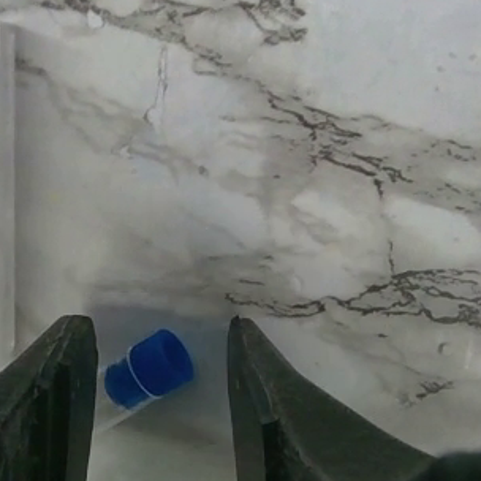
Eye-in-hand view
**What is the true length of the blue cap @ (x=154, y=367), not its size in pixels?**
approximately 0.02 metres

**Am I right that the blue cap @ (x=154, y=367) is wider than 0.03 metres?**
no

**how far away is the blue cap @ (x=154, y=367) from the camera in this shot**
approximately 0.15 metres

